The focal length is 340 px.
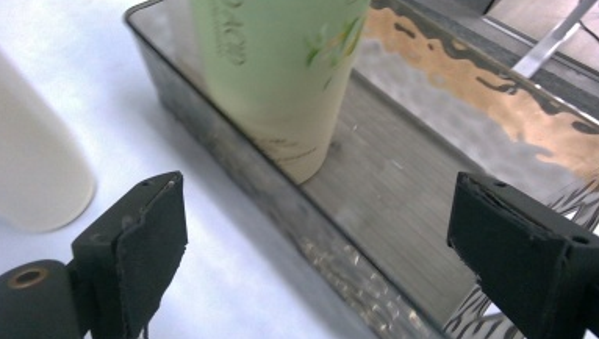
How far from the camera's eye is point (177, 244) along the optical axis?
0.287 ft

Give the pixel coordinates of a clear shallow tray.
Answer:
(426,186)

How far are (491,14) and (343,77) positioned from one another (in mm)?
1607

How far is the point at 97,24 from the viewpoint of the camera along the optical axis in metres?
0.308

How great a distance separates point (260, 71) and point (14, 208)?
0.159 meters

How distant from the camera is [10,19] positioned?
30.2cm

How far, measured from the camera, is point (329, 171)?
0.810 feet

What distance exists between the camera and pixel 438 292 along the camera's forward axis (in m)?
0.211

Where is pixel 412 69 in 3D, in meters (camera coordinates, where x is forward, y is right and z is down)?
(0.257, 0.084, -0.075)

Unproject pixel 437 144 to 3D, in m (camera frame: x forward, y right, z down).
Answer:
(0.267, 0.106, -0.019)

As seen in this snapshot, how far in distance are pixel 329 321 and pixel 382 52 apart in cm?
19.9

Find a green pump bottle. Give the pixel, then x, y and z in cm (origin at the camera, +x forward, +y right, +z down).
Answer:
(285, 69), at (13.8, -0.6, -4.1)

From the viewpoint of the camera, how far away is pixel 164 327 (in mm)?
188

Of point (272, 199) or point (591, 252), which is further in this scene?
point (272, 199)

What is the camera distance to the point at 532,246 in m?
0.070

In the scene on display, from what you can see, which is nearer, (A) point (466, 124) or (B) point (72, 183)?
(B) point (72, 183)

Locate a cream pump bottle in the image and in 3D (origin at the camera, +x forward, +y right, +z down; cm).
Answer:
(10, 163), at (15.8, -14.0, -0.3)

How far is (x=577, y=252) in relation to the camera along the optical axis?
63mm

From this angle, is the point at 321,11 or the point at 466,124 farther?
the point at 466,124

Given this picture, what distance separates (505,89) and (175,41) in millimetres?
210
